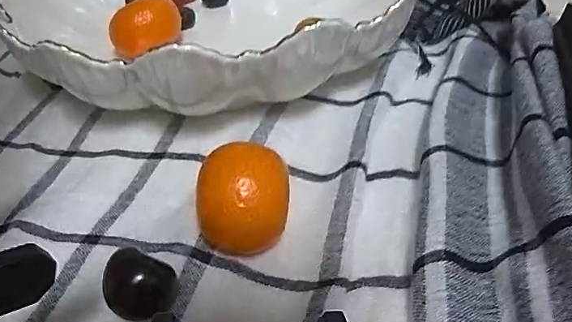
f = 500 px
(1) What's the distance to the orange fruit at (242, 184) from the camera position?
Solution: 0.186 metres
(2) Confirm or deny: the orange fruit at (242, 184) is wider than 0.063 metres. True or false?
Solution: False
